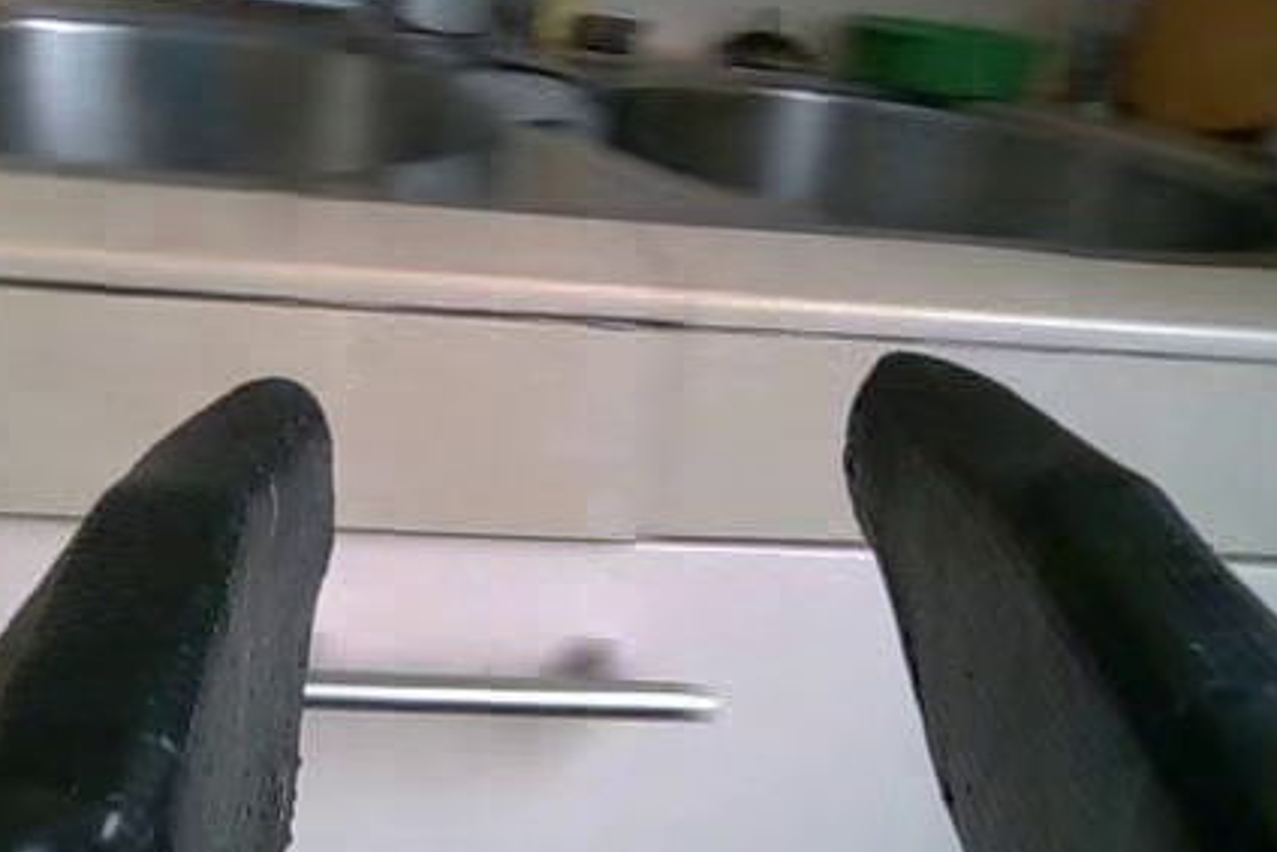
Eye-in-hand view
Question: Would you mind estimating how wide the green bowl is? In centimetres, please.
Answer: Approximately 5.7cm.

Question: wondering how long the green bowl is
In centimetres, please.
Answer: Approximately 13.1cm.

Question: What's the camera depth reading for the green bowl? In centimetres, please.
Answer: Approximately 82.9cm.

